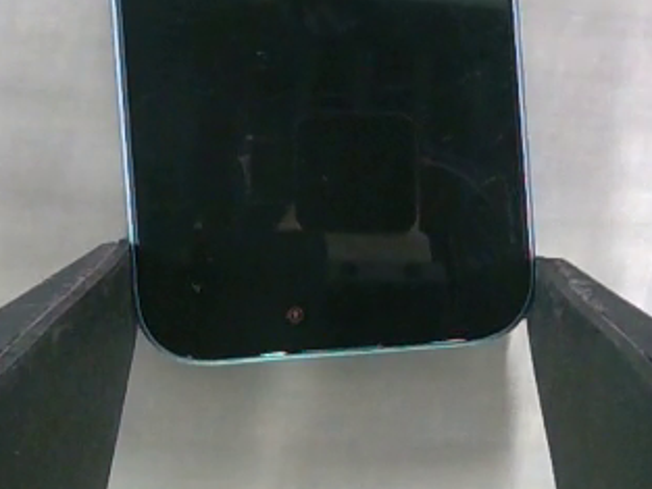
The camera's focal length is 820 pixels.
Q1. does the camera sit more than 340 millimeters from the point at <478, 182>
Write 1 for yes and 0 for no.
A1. 0

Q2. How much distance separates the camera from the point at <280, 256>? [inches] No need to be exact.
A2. Around 6 inches

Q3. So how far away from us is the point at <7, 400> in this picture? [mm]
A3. Around 94 millimeters

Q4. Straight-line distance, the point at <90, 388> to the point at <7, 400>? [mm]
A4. Around 29 millimeters

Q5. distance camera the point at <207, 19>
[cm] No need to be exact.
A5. Around 14 centimeters

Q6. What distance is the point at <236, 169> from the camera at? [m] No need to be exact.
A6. Around 0.15 meters

